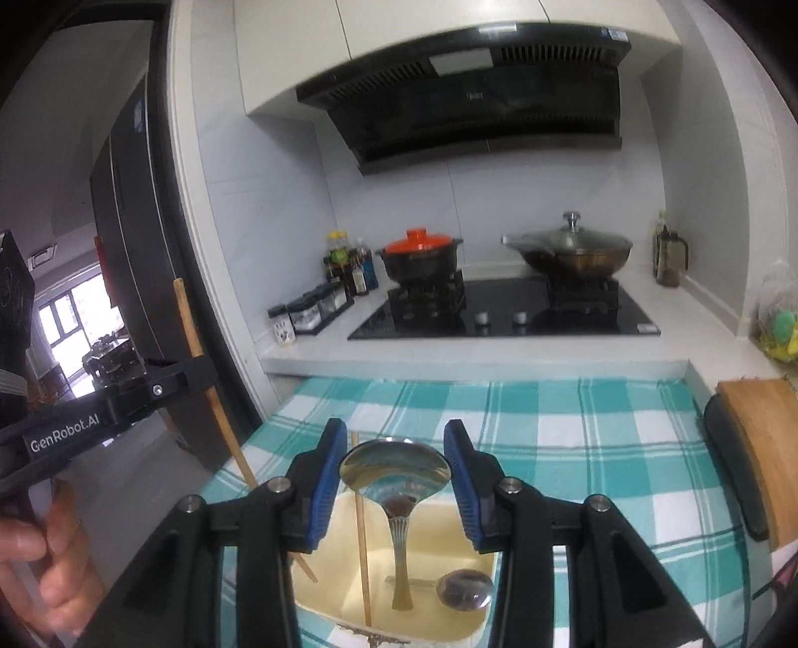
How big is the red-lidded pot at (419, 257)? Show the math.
Physical size ≈ 20.0 cm
Edge pixels: (382, 259), (456, 250)
Size in the image = sqrt((456 - 382)^2 + (259 - 250)^2) = 75 px
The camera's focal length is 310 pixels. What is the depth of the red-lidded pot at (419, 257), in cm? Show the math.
Depth = focal length * physical size / size in the image = 310 * 20.0 / 75 = 82.7 cm
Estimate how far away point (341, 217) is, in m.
1.127
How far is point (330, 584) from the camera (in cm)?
22.8
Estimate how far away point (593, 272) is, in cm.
57.0
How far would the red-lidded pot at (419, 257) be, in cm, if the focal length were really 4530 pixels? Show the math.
Depth = focal length * physical size / size in the image = 4530 * 20.0 / 75 = 1208.0 cm
